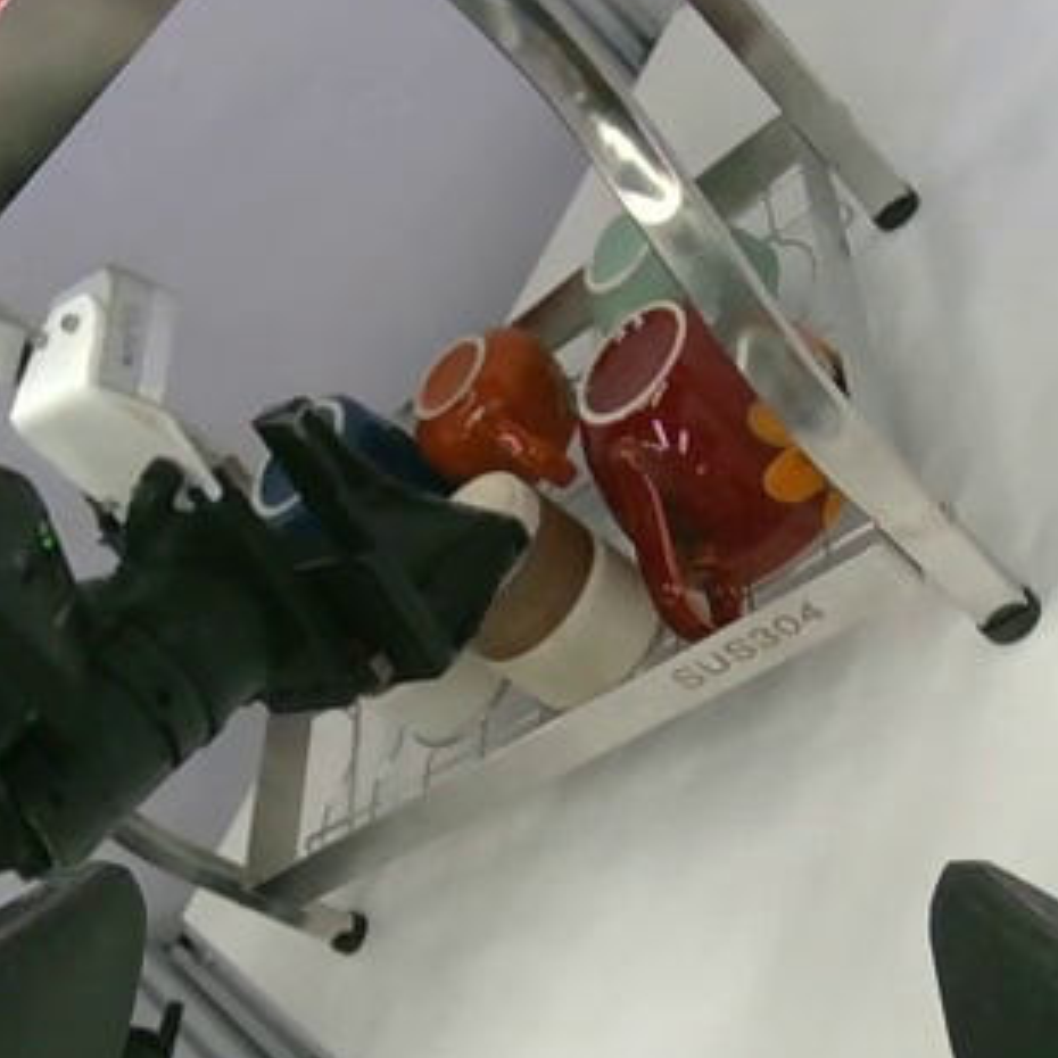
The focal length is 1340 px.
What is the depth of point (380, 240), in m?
0.898
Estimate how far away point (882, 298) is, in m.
0.636
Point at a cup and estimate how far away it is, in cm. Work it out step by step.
Location: (708, 479)
Opposite edges: (597, 350), (764, 575)
Apparent size = √((764 − 597)² + (575 − 350)²) = 280 px
True size ≈ 10.9 cm
Depth = focal length × true size / apparent size = 1340 × 10.9 / 280 = 52.2 cm
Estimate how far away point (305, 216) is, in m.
0.865
